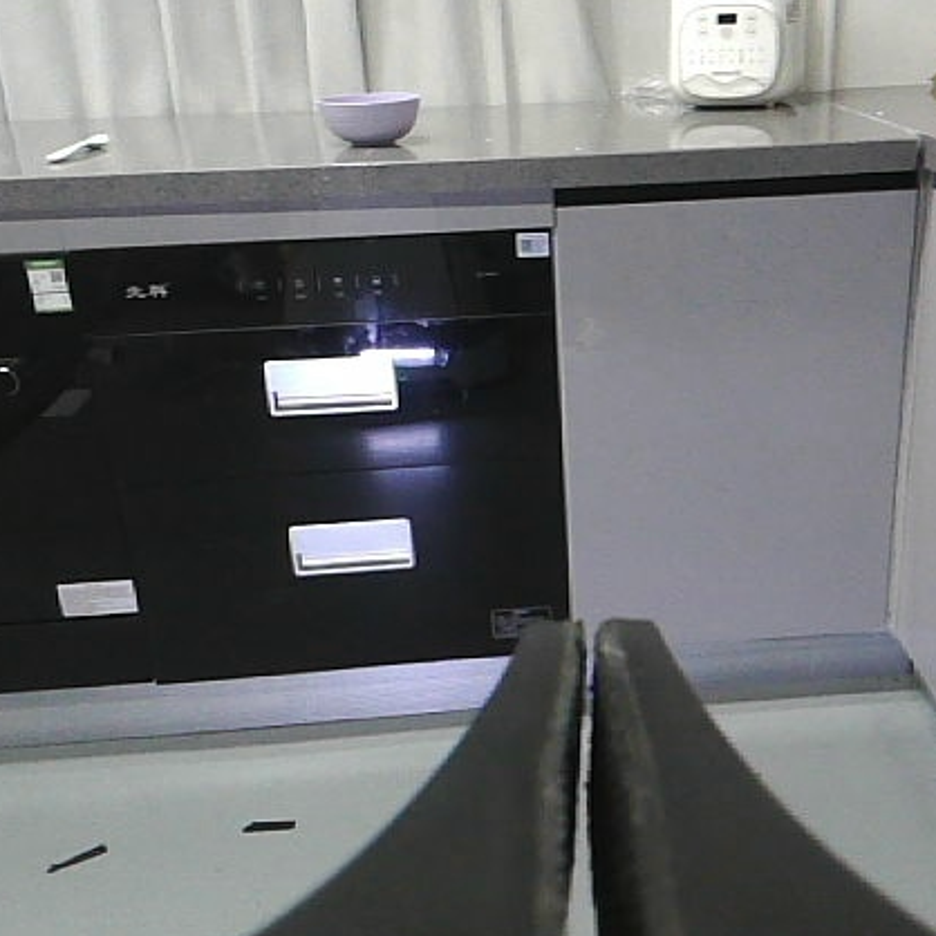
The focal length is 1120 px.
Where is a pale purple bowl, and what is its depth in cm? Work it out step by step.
Position in the image: (372, 119)
Opposite edges: (323, 119), (415, 119)
Size in the image = 415 - 323 = 92 px
True size ~ 11.5 cm
Distance from the camera = focal length * true size / size in the image = 1120 * 11.5 / 92 = 140.0 cm
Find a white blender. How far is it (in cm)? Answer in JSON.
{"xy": [740, 25], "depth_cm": 164.6}
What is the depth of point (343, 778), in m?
1.55
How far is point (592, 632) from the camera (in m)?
1.49
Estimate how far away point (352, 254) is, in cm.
132.4
